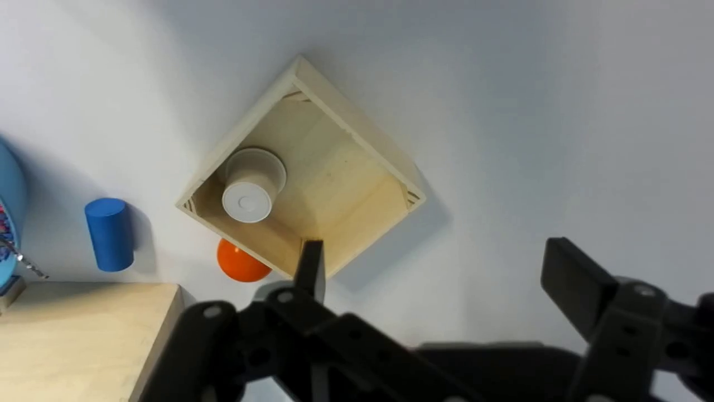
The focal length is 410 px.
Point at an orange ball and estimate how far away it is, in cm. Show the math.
Pixel: (241, 262)
Edge pixels: (216, 251), (260, 279)
Apparent size = √((260 − 216)² + (279 − 251)²) = 52 px
Physical size ≈ 4.5 cm
Distance = focal length × physical size ÷ apparent size = 410 × 4.5 ÷ 52 = 35.5 cm
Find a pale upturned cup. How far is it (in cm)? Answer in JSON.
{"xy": [246, 201], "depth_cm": 30.5}
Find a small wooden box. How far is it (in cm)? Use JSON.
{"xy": [363, 128], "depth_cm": 28.9}
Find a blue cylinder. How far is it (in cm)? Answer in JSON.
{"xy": [110, 234], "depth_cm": 34.5}
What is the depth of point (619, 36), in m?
0.31
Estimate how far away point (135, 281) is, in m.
0.41
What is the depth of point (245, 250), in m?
0.32
